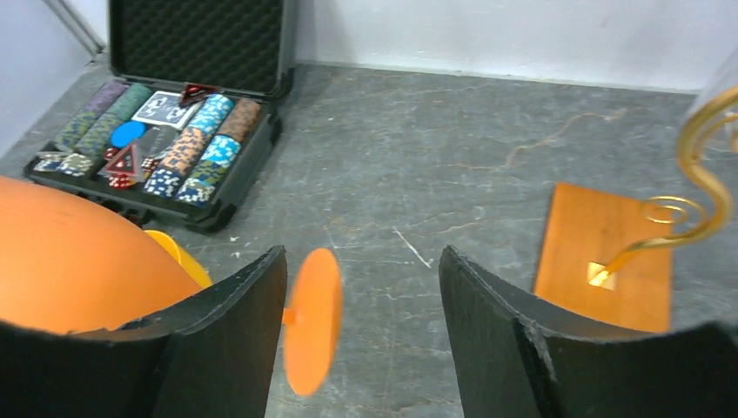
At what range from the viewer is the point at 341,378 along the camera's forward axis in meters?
0.383

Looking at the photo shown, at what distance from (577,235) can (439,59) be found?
36.0 centimetres

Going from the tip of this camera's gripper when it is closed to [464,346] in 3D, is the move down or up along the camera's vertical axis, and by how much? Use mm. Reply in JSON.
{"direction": "down", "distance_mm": 24}

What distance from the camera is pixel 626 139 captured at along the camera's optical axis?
490mm

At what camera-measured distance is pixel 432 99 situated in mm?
576

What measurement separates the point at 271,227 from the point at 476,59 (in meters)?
0.411

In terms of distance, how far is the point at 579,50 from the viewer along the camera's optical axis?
538 millimetres

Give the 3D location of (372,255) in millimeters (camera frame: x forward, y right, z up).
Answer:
(451, 7, -54)

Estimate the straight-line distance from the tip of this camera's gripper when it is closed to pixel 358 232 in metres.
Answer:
0.321

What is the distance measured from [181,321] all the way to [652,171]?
55.1 cm

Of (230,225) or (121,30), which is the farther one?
(121,30)

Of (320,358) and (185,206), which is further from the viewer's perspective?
(185,206)

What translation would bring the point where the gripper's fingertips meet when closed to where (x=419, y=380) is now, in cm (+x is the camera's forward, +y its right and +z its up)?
(22.3, 5.3, -15.2)

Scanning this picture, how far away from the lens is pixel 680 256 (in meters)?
0.401

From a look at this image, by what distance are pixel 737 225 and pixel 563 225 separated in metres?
0.189

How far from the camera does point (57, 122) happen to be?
2.216 ft

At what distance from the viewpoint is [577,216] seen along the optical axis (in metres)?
0.419

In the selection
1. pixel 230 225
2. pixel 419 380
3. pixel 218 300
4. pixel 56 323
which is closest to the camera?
pixel 218 300

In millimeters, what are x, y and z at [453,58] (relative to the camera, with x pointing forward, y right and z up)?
(605, 140, 244)

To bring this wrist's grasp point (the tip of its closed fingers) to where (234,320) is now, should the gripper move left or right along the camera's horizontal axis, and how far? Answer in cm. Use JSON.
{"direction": "left", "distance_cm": 3.0}

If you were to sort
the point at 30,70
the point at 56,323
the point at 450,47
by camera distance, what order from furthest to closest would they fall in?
the point at 30,70
the point at 450,47
the point at 56,323

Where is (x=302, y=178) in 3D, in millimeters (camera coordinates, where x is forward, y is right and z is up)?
(529, -91, 45)

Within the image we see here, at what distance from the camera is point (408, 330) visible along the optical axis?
0.399m

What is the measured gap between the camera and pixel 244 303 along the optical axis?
9.6 cm

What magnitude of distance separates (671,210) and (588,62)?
0.840ft

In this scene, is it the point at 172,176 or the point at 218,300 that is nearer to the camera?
the point at 218,300

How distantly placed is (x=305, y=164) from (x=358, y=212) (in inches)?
4.68
